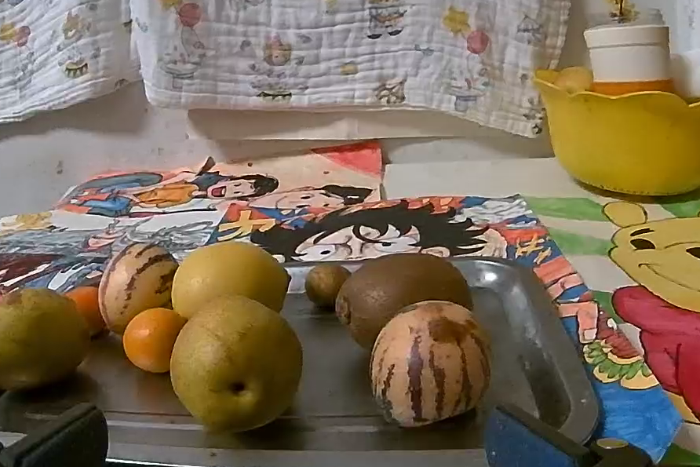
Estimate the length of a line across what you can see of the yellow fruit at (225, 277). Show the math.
Actual size ≈ 6.1 cm
Opposite edges: (173, 282), (287, 273)
Size in pixels = √((287 − 173)² + (282 − 273)²) = 114 px
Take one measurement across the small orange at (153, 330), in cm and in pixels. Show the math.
Actual size ≈ 3.2 cm
Opposite edges: (140, 368), (161, 308)
Size in pixels = √((161 − 140)² + (368 − 308)²) = 64 px
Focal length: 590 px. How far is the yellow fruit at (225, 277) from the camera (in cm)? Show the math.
Depth = focal length × actual size / size in pixels = 590 × 6.1 / 114 = 31.6 cm
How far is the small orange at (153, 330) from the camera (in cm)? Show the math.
Depth = focal length × actual size / size in pixels = 590 × 3.2 / 64 = 29.5 cm
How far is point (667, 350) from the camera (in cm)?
24.6
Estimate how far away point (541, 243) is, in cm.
37.9
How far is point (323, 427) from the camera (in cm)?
24.0
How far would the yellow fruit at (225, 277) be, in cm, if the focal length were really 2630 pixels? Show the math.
Depth = focal length × actual size / size in pixels = 2630 × 6.1 / 114 = 140.7 cm
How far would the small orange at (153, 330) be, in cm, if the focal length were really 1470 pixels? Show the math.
Depth = focal length × actual size / size in pixels = 1470 × 3.2 / 64 = 73.5 cm
